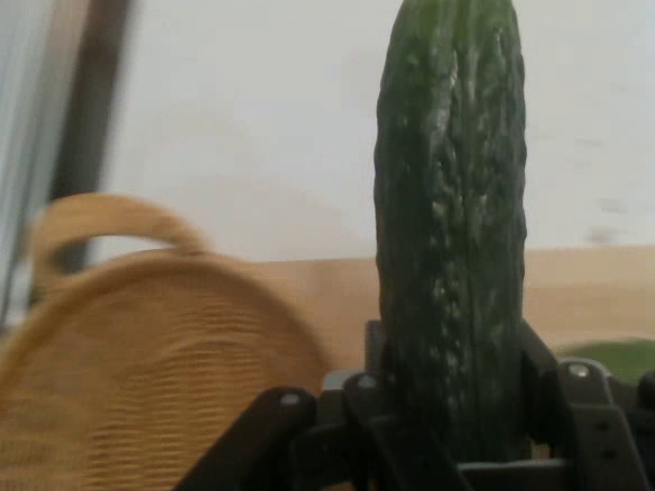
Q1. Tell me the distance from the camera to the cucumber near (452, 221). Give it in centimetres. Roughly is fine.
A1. 14

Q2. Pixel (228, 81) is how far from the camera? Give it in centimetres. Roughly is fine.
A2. 51

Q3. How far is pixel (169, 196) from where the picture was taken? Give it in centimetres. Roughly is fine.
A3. 50

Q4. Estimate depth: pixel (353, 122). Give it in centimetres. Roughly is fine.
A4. 47

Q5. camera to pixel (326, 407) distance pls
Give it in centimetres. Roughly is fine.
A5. 14

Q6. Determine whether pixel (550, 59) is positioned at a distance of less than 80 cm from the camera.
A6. Yep.

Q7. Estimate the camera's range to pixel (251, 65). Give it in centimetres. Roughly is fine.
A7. 50

